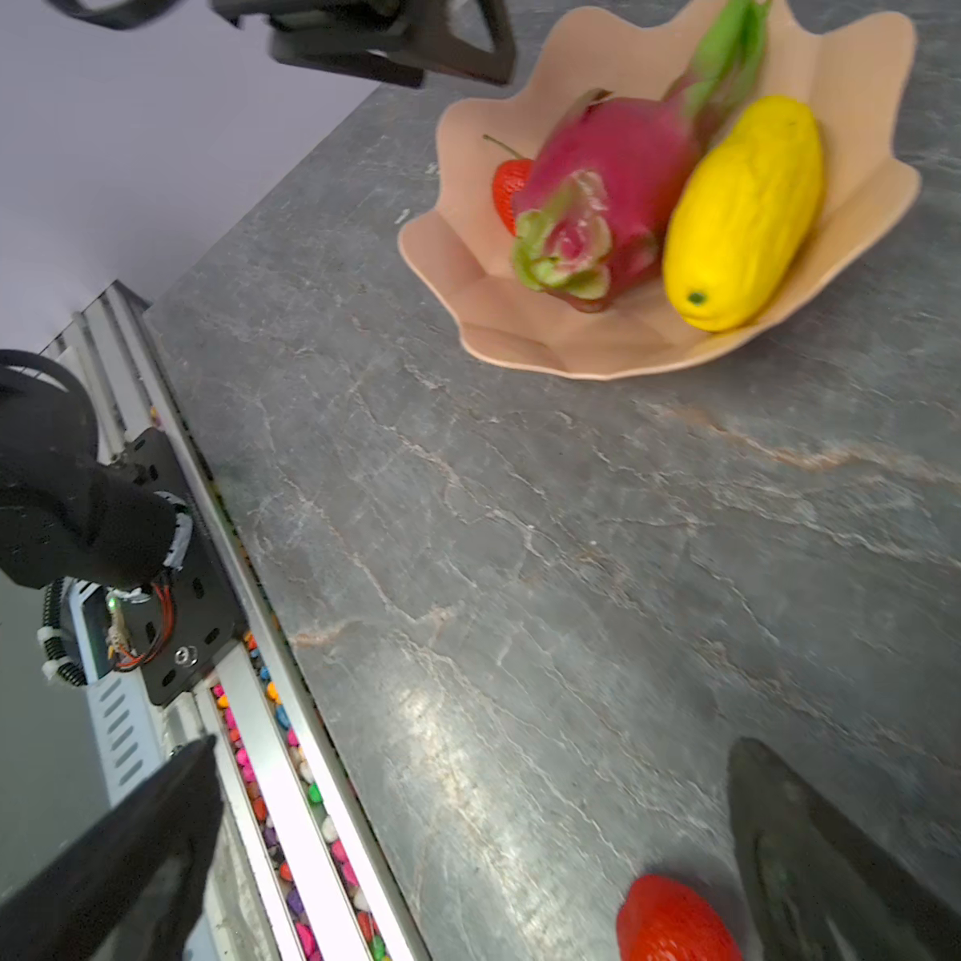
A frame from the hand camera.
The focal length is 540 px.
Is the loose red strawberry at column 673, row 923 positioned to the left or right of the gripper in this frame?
Right.
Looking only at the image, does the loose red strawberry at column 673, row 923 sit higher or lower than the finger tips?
Lower.
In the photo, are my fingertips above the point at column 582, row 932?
Yes.
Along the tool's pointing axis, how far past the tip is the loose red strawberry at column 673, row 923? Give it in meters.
Approx. 0.035 m.
